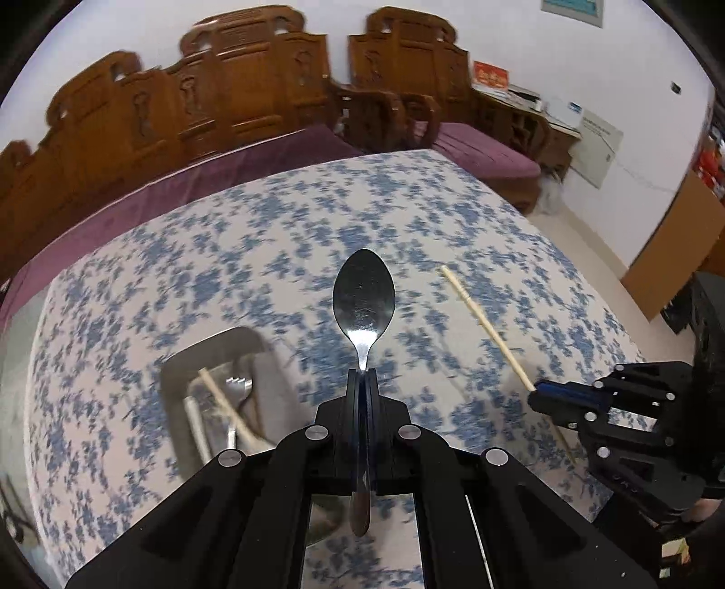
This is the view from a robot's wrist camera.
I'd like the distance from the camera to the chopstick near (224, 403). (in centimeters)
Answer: 22.8 cm
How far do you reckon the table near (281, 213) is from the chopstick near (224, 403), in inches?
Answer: 13.3 in
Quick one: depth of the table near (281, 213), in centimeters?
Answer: 45.1 cm
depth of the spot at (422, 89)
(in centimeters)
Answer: 106.0 cm
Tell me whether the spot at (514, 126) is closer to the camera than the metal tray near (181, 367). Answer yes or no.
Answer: no
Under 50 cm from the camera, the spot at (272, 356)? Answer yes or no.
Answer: yes
